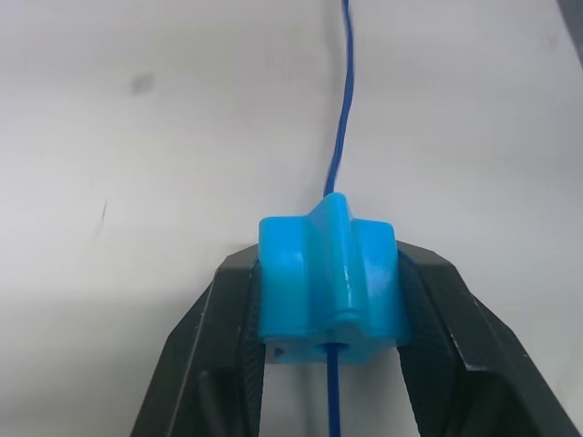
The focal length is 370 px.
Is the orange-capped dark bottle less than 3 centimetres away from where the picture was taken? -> I can't tell, because I don't see any orange-capped dark bottle.
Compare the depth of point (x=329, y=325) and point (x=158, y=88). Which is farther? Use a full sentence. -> When point (x=329, y=325) and point (x=158, y=88) are compared by camera distance, the farther is point (x=158, y=88).
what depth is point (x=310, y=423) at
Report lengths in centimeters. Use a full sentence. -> The camera sees point (x=310, y=423) at a depth of 8.5 centimetres.
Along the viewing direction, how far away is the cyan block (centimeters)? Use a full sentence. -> The estimated depth of the cyan block from the camera is 7.0 centimetres.
